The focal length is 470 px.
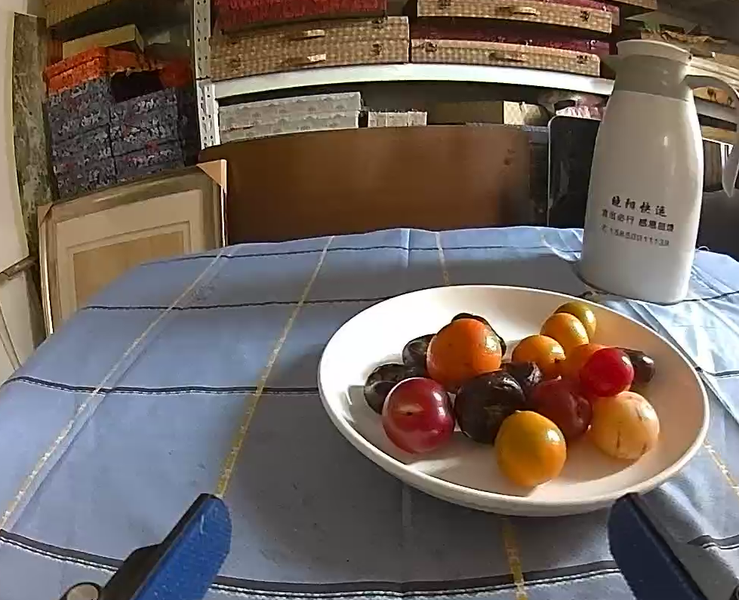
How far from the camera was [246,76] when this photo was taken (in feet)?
3.764

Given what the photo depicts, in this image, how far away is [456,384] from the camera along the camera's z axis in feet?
0.858

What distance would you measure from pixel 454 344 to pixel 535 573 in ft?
0.443

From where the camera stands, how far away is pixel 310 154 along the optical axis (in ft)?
4.001

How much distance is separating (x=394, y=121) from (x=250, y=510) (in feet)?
3.877

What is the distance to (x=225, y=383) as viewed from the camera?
1.161 ft

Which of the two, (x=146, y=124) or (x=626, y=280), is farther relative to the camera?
(x=146, y=124)

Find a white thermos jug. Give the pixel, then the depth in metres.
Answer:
(645,175), 0.418 metres

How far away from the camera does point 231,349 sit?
1.319ft

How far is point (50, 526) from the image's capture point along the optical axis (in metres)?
0.212

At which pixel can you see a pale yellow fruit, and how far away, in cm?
(623, 424), 22.1 cm

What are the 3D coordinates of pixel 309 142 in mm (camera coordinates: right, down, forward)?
(-167, -433, 1214)

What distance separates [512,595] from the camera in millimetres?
169

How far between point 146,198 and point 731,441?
4.461ft

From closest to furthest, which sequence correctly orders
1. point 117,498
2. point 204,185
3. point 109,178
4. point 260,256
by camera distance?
point 117,498 → point 260,256 → point 204,185 → point 109,178

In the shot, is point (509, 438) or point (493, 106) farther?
point (493, 106)

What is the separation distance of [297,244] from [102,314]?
0.298 m

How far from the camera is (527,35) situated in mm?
1115

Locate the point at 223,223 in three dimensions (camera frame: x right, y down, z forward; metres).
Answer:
(-0.393, -0.212, 1.202)

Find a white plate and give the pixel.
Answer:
(666, 454)
